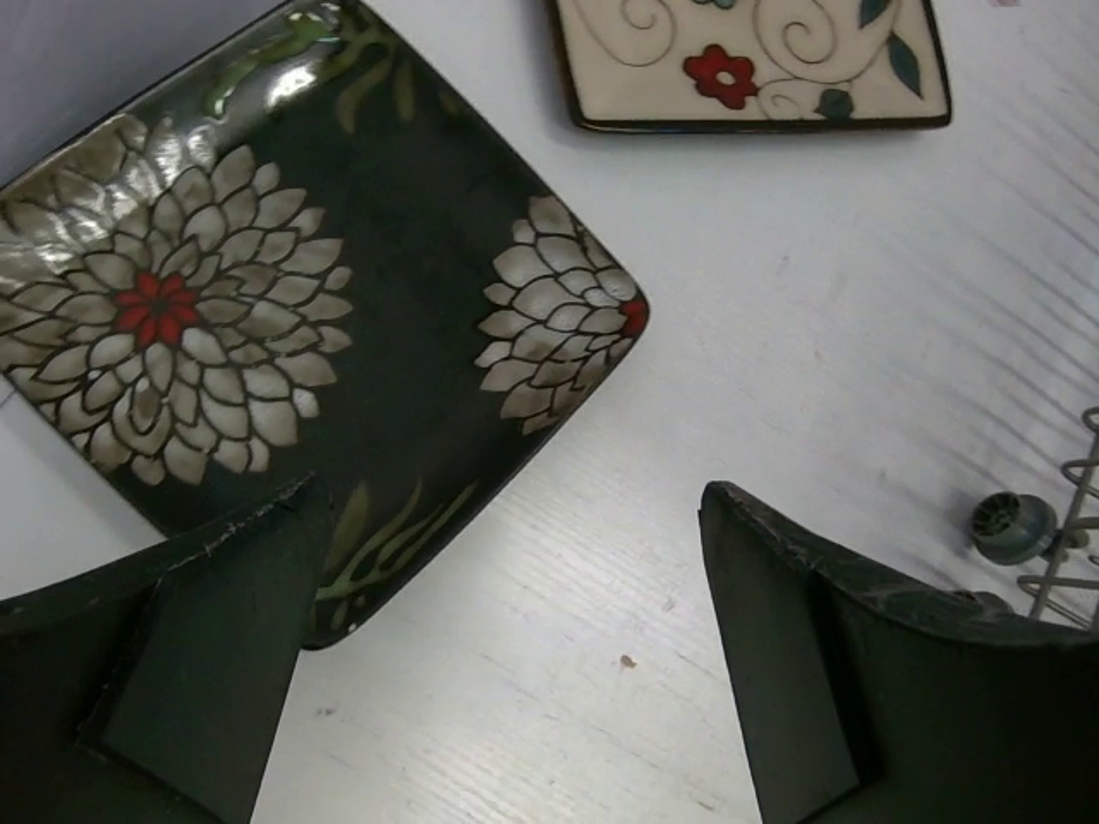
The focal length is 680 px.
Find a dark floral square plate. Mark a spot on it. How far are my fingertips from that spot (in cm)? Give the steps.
Where the fingertips would meet: at (512, 494), depth ≈ 14.9 cm
Dark floral square plate: at (292, 266), depth ≈ 26.1 cm
Forward = object depth - fingertip depth = 26.1 - 14.9 = 11.2 cm
Right of the fingertips ≈ -9.0 cm
Down from the fingertips ≈ -7.6 cm
Distance = sqrt(forward^2 + right^2 + down^2) = sqrt(11.2^2 + (-9.0)^2 + (-7.6)^2) = 16.3 cm
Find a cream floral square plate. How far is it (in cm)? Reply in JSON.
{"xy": [649, 64], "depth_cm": 31.5}
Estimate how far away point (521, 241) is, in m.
0.28
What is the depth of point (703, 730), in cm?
28.0
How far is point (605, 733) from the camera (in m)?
0.27
